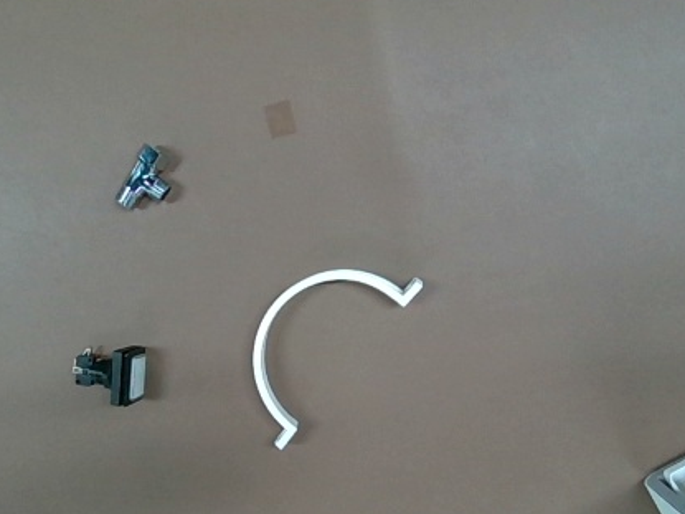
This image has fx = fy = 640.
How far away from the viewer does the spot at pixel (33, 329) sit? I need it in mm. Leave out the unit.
588
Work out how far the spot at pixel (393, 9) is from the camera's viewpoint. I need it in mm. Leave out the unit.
578
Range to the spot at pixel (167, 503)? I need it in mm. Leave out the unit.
593
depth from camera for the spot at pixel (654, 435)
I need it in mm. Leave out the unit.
589
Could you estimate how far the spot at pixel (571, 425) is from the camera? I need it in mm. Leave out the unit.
589
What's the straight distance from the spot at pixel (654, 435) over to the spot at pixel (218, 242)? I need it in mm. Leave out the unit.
444
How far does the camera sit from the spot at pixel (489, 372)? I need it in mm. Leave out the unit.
588
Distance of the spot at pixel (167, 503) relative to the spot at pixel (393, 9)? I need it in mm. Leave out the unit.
499
